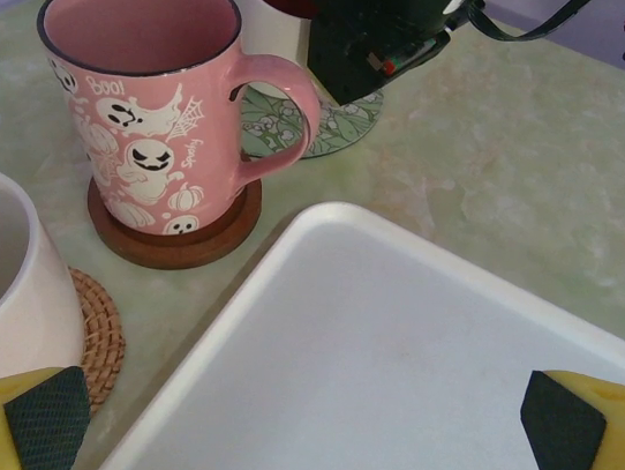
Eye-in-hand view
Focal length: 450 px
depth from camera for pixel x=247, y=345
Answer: 9.6 in.
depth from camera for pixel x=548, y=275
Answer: 11.9 in.
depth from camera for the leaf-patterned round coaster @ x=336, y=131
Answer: 13.8 in.
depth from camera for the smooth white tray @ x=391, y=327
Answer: 10.3 in.
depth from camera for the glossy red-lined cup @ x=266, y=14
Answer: 11.6 in.
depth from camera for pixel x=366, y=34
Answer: 9.5 in.
